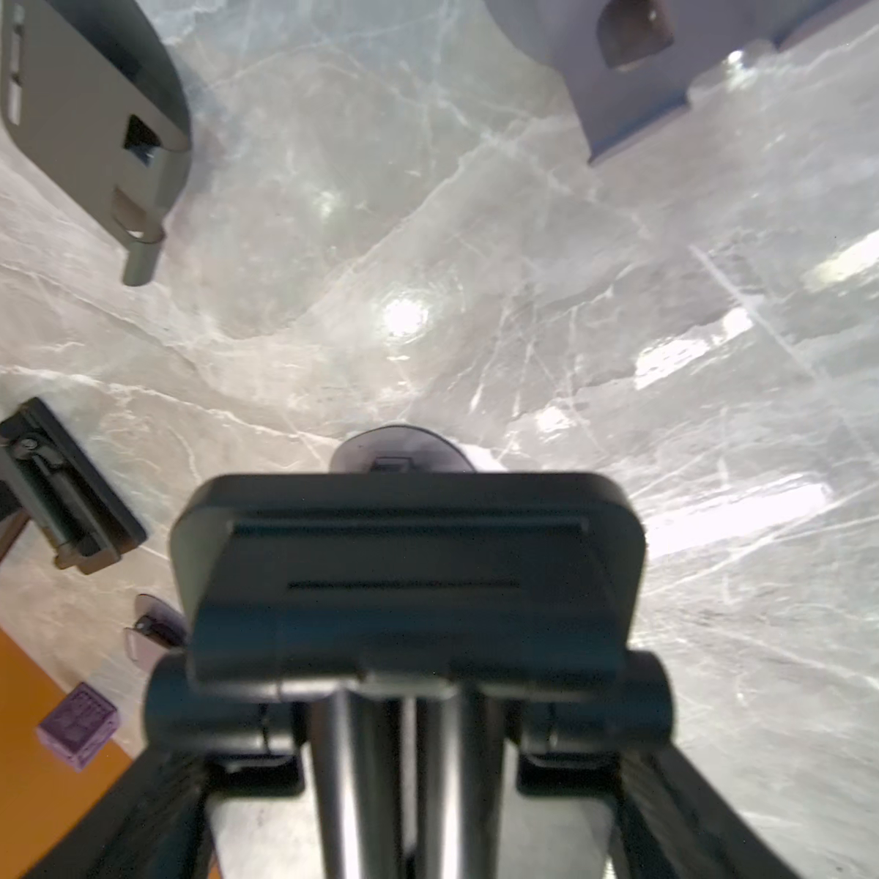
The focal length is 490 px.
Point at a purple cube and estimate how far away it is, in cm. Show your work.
Pixel: (78, 727)
Opposite edges: (57, 705), (102, 745)
Span in the image = √((102 - 57)² + (745 - 705)²) = 60 px
Real span ≈ 6.7 cm
Depth = focal length · real span / span in the image = 490 · 6.7 / 60 = 54.7 cm
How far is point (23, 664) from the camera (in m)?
0.68
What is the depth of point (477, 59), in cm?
14.0
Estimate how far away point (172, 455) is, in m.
0.29
